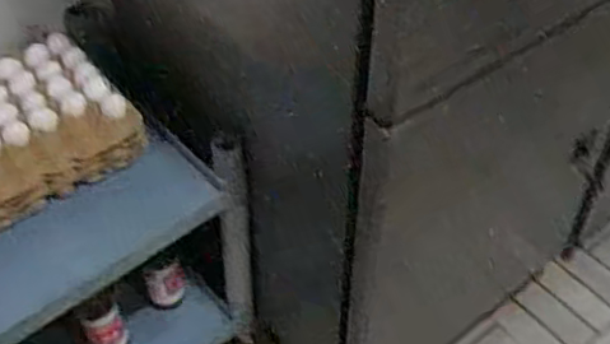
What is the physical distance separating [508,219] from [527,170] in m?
0.130

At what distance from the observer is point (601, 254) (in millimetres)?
1911

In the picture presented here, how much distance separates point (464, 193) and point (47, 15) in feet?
2.685

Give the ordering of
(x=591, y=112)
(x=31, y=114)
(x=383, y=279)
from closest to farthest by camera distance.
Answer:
(x=591, y=112)
(x=31, y=114)
(x=383, y=279)

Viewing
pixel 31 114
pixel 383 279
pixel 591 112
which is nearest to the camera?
pixel 591 112

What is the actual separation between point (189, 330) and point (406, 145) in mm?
599

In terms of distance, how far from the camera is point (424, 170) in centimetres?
145.5

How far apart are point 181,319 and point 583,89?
89.4 centimetres

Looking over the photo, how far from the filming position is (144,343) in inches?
64.57

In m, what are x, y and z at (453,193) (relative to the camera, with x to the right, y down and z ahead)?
(0.276, 0.039, 1.491)

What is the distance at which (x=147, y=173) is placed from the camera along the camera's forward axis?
1.357 metres

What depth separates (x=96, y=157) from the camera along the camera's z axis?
4.436ft

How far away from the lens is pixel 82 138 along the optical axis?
1.395 metres

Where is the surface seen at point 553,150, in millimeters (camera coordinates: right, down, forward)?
(428, -36, 1381)

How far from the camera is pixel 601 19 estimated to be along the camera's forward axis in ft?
3.783

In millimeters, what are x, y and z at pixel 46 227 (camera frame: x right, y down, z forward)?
(-415, 89, 1301)

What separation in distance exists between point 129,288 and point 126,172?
348 mm

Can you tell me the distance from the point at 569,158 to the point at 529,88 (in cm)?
22.7

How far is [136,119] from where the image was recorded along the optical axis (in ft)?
4.543

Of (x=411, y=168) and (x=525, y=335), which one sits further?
(x=525, y=335)

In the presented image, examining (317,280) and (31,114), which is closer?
(31,114)

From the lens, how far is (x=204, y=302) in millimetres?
1628

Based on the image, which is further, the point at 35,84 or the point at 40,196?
the point at 35,84
